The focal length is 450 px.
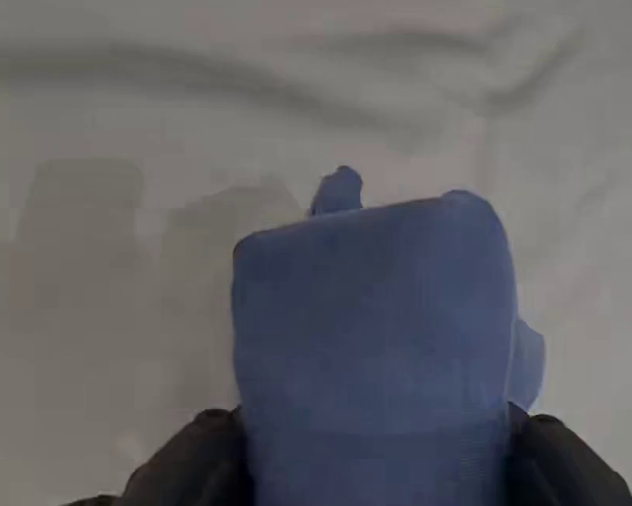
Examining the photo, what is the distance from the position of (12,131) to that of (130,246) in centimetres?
7.8

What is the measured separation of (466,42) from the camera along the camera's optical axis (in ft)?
0.958

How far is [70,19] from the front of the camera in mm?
188

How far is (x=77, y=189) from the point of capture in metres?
0.178

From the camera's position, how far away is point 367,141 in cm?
23.9

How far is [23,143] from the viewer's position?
17.1 cm

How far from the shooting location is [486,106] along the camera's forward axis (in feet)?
0.929

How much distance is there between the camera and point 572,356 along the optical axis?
0.869 ft

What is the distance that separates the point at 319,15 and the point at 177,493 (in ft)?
0.845

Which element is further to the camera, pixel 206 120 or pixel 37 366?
pixel 206 120

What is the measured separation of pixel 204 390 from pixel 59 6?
203 mm

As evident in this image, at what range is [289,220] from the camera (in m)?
0.213

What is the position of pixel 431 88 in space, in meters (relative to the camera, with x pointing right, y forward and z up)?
(0.073, 0.267, 0.107)

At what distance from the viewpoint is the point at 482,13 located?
0.311 m

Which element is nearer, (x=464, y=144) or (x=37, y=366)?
(x=37, y=366)

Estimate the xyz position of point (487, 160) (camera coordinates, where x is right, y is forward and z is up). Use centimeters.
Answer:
(11.1, 27.1, 6.0)

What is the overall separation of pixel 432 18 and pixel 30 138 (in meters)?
0.269

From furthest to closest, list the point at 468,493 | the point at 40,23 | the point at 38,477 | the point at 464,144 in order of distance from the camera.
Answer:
1. the point at 464,144
2. the point at 40,23
3. the point at 38,477
4. the point at 468,493

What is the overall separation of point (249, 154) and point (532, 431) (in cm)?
17.3

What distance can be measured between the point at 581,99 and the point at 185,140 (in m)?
0.345

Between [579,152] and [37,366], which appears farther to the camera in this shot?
[579,152]

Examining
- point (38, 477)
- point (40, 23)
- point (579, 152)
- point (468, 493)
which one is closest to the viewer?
point (468, 493)

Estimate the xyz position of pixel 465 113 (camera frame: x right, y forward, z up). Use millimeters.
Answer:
(98, 274, 93)
